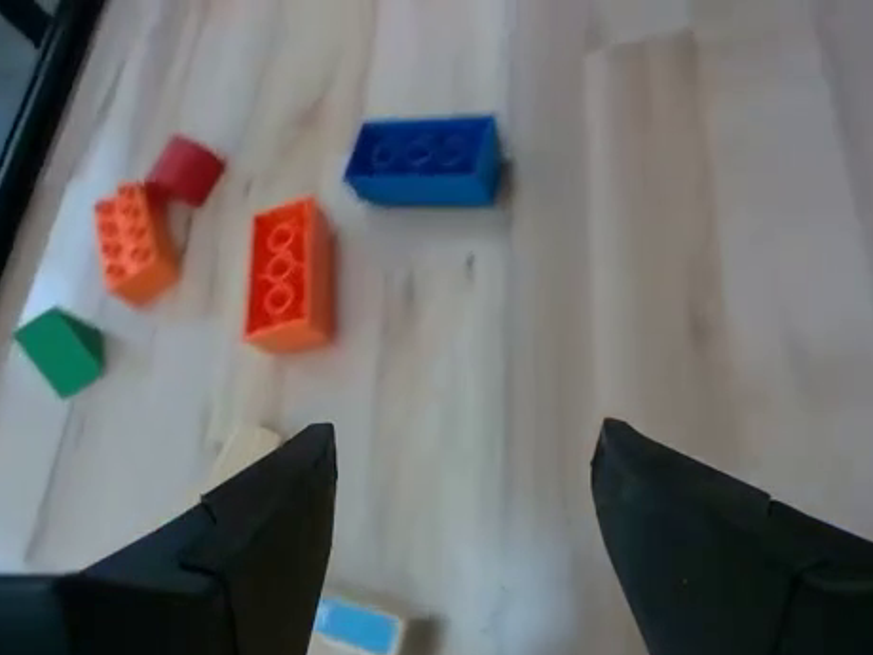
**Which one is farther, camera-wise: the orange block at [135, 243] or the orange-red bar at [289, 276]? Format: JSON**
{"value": "orange block"}

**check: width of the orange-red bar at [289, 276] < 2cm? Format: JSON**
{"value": false}

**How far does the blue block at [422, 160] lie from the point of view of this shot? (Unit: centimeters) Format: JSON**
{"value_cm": 26.0}

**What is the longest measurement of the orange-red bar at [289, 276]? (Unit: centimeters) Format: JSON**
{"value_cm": 6.9}

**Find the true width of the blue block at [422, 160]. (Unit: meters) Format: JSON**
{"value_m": 0.038}

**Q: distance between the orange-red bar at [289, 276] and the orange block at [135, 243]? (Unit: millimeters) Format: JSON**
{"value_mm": 107}

